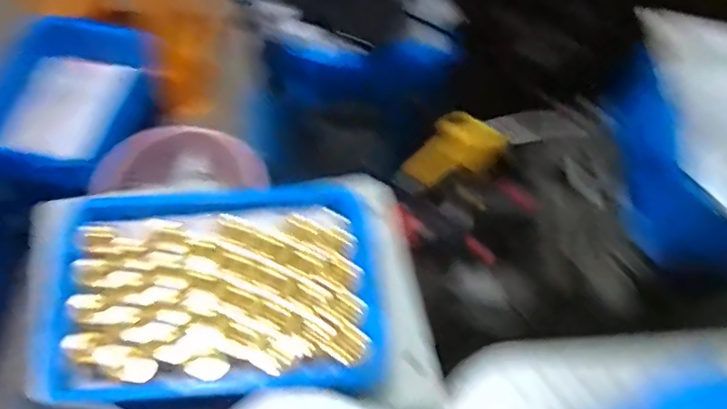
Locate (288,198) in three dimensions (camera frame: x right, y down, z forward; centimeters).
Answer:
(-9.4, -0.7, 69.0)

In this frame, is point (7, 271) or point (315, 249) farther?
point (7, 271)

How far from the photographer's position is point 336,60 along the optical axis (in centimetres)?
88.9

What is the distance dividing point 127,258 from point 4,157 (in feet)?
1.63

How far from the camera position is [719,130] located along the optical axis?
0.72 m

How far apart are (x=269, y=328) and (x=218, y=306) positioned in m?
0.06

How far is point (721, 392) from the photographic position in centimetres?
36.3

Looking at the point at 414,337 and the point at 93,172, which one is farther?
the point at 93,172

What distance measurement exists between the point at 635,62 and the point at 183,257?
2.041 ft

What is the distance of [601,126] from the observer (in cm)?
77.4

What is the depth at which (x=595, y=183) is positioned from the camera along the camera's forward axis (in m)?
0.79

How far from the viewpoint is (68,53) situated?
3.801 ft

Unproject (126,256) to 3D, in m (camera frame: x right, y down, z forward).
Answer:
(-0.269, 0.059, 0.617)

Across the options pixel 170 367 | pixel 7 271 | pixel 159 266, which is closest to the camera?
pixel 170 367

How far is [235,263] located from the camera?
62.8 cm

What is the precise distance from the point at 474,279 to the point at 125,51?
2.969 ft

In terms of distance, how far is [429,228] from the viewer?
2.877ft

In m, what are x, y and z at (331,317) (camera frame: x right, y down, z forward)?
(-0.036, 0.125, 0.606)

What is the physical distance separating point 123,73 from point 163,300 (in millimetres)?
766

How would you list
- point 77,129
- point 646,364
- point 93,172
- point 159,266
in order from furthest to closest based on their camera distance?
point 77,129
point 93,172
point 159,266
point 646,364

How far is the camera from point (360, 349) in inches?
23.09

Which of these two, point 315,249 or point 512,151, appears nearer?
point 315,249

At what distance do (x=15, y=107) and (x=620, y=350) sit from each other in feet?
3.88
